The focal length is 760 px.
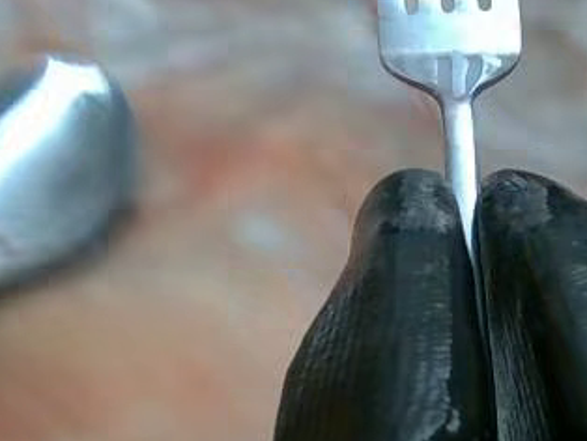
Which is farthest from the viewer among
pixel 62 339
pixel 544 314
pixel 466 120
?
pixel 62 339

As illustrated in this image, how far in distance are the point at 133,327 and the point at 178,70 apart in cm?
10.3

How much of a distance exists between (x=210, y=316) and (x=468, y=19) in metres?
0.07

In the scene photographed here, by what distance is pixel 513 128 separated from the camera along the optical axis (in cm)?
21.8

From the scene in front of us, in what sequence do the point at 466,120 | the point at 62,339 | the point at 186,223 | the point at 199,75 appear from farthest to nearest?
the point at 199,75
the point at 186,223
the point at 62,339
the point at 466,120

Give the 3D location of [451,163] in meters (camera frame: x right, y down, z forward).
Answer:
(0.023, -0.008, 0.110)

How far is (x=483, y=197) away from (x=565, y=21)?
23.0cm

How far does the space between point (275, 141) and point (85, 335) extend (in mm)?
78

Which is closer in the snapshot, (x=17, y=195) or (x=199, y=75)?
(x=17, y=195)

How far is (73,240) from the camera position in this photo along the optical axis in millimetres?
153

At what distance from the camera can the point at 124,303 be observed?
14.9 cm

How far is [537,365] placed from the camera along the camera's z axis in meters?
0.06

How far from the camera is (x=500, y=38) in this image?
11.6 cm

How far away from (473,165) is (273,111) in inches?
4.27

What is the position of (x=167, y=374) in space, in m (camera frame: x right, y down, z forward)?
(-0.022, 0.028, 0.137)

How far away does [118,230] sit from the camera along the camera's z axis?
0.17 meters

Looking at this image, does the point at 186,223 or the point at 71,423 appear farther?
the point at 186,223

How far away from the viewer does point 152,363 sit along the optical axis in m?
0.14

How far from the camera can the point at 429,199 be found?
0.09m

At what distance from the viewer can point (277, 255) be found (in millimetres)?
163

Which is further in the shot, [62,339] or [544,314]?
[62,339]

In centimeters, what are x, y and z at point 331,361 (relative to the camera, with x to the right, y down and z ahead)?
(0.3, 1.2, 6.5)

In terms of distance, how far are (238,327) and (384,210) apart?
0.07 metres
